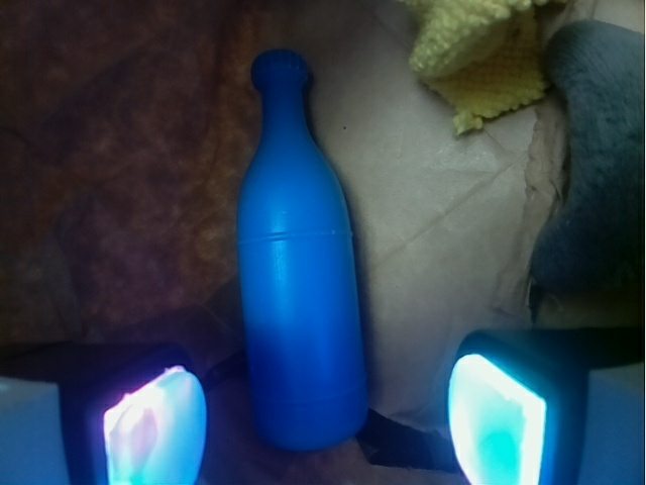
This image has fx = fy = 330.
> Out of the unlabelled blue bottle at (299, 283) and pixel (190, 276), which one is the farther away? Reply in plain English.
Comparing how far the unlabelled blue bottle at (299, 283) and pixel (190, 276) are from the camera, the farther is pixel (190, 276).
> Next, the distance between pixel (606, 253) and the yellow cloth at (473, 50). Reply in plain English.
Going straight from pixel (606, 253) to the yellow cloth at (473, 50) covers 2.1 in.
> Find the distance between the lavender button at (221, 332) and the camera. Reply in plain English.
I don't see the lavender button anywhere in the frame.
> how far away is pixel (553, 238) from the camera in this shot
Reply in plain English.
The distance between the camera and pixel (553, 238) comes out to 3.0 in.
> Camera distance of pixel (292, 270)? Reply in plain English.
The depth of pixel (292, 270) is 3.4 in.
